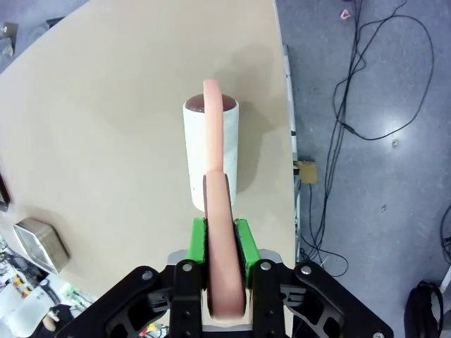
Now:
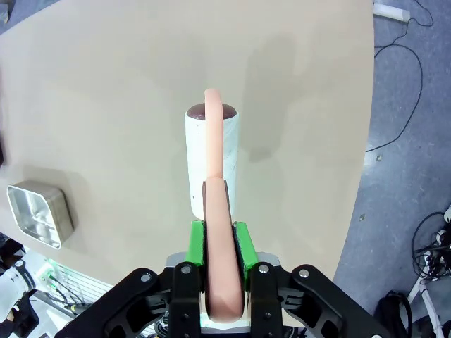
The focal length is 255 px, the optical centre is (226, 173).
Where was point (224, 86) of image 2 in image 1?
[136, 133]
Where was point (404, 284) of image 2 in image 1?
[436, 274]
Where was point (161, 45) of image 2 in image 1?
[80, 99]
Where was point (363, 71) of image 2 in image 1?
[279, 86]
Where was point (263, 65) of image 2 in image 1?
[164, 105]
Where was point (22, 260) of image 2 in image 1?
[46, 279]
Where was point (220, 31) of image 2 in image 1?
[120, 76]
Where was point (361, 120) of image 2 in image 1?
[287, 150]
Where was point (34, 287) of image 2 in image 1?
[59, 302]
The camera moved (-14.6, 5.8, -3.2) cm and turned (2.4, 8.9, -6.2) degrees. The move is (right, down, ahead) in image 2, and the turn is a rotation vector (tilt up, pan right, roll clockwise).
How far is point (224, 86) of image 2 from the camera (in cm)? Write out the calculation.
Same point in image 1: (136, 133)
Lens distortion: too large to triangulate
Estimated depth ≈ 30.9 cm
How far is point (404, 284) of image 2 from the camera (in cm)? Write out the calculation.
Same point in image 1: (436, 274)
Lens distortion: too large to triangulate
Estimated depth ≈ 127.2 cm
